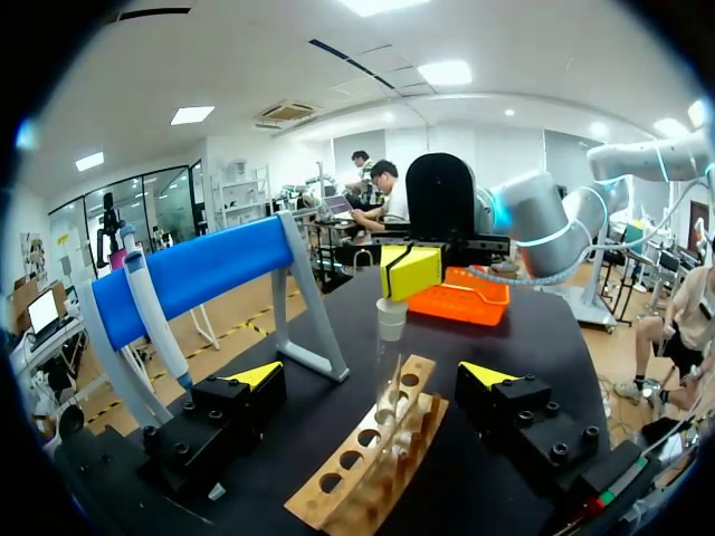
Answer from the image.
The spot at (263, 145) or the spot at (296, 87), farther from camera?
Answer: spot at (263, 145)
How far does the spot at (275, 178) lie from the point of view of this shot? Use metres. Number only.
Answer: 4.74
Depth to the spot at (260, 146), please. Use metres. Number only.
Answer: 4.24
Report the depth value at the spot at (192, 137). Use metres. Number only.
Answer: 2.99
